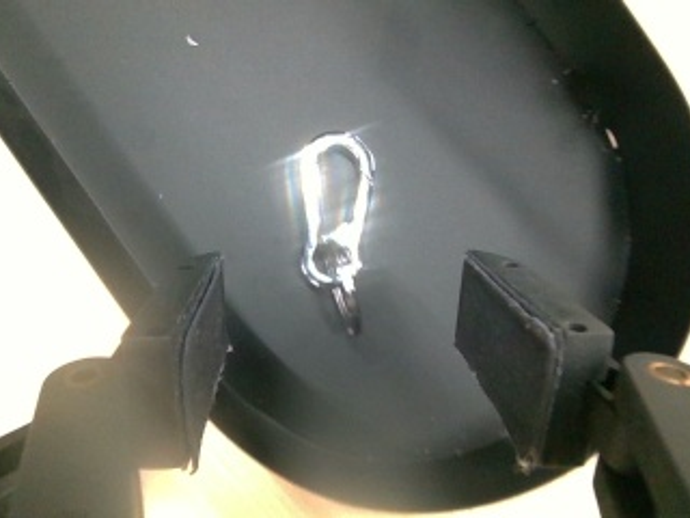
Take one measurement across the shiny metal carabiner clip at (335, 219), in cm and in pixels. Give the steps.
Actual span: about 5.5 cm
Endpoints: (335, 134), (335, 305)
Apparent span = 305 - 134 = 171 px
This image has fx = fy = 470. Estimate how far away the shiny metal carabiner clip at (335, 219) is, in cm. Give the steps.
Depth = focal length * actual span / apparent span = 470 * 5.5 / 171 = 15.1 cm
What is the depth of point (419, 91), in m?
0.15
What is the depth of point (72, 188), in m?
0.15
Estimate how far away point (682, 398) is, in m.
0.06
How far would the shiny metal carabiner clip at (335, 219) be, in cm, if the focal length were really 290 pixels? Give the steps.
Depth = focal length * actual span / apparent span = 290 * 5.5 / 171 = 9.3 cm
